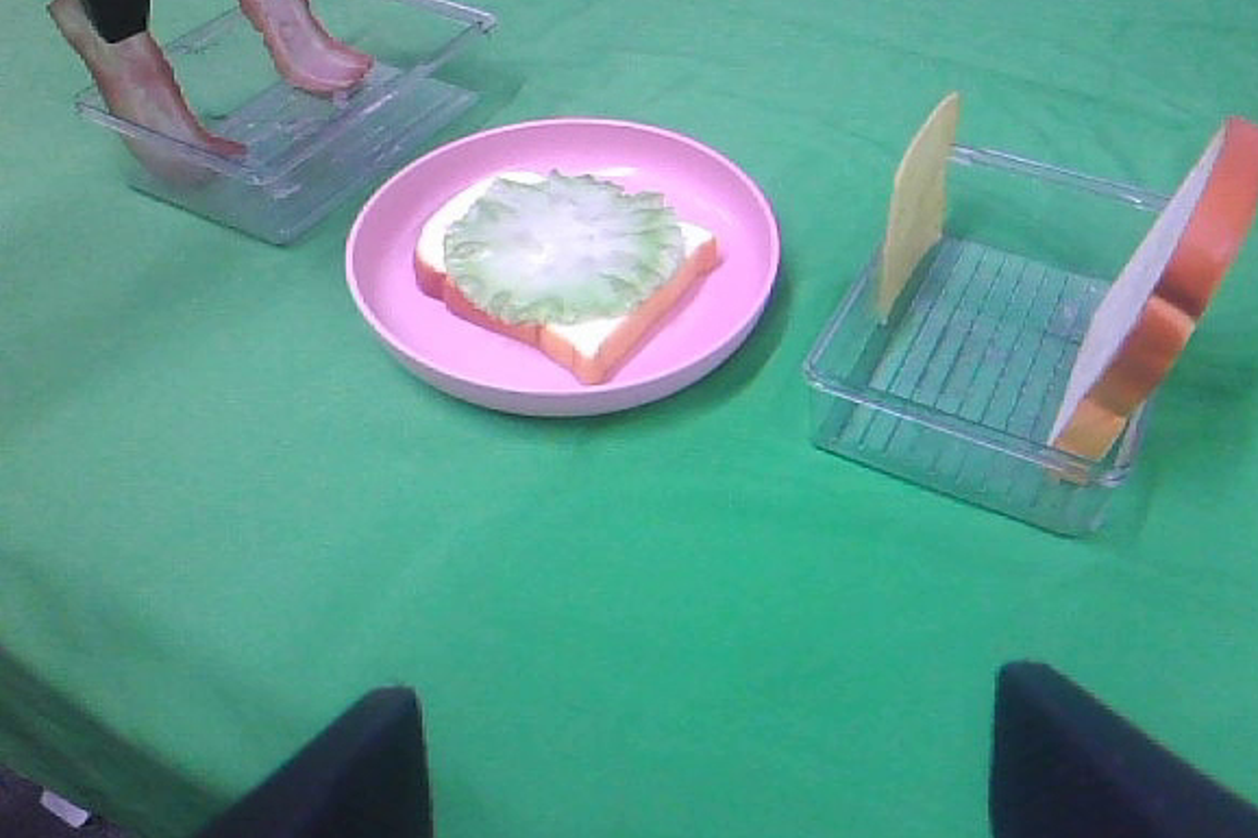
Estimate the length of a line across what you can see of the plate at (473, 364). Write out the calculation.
Actual span ~ 20.0 cm
Edge pixels: (347, 266), (775, 266)
Span in the image = 775 - 347 = 428 px
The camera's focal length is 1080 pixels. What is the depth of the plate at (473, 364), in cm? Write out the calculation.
Distance from the camera = focal length * actual span / span in the image = 1080 * 20.0 / 428 = 50.5 cm
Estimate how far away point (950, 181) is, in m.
0.580
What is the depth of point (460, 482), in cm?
45.7
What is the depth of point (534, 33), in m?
0.706
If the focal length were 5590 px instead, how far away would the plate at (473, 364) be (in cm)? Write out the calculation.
Distance from the camera = focal length * actual span / span in the image = 5590 * 20.0 / 428 = 261.2 cm
